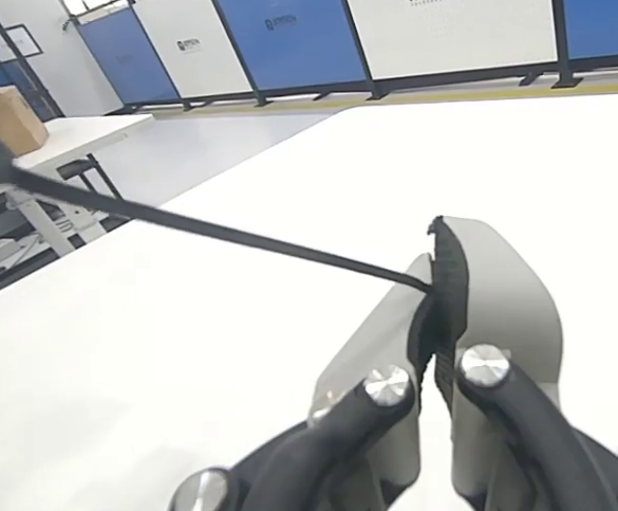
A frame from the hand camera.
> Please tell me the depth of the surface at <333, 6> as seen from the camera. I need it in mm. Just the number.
2669
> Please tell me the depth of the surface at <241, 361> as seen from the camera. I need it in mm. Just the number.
311
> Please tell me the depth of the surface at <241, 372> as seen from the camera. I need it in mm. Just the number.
302
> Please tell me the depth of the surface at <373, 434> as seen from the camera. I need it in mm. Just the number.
76
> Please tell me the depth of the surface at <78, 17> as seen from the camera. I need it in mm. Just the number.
4376
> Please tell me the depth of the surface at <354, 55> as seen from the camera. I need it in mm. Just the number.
2770
